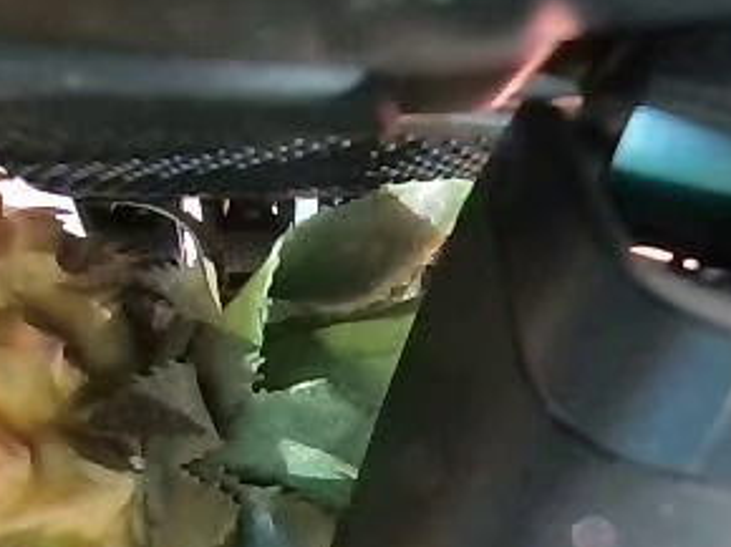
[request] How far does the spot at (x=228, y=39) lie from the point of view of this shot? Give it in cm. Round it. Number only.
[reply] 5
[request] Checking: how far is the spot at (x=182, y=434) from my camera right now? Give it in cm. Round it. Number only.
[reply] 8
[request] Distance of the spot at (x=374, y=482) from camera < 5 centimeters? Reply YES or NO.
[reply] NO
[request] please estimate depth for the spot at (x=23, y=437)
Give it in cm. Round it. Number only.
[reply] 8
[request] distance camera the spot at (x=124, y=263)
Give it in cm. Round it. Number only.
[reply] 9
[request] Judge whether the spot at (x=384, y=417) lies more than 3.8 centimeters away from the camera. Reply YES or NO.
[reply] YES
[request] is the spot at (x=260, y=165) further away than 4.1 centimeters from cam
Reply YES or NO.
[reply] YES
